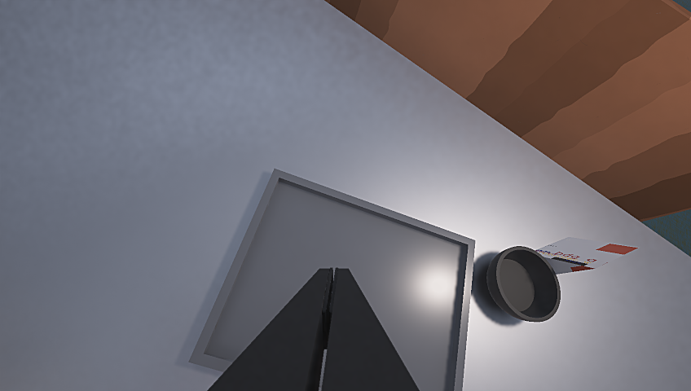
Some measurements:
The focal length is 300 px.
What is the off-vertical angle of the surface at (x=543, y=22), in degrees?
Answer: 0
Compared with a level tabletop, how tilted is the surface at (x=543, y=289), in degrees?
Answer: 72
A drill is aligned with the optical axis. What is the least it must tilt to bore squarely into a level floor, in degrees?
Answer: 26
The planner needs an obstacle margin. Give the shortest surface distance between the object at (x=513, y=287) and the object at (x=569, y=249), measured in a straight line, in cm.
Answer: 0.6
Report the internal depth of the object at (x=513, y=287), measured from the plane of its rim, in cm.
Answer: 2.2
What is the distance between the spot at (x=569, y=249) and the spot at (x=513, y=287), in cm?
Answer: 7.6
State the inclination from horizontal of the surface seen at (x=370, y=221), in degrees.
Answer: 0
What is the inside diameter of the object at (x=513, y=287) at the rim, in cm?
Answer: 6.4
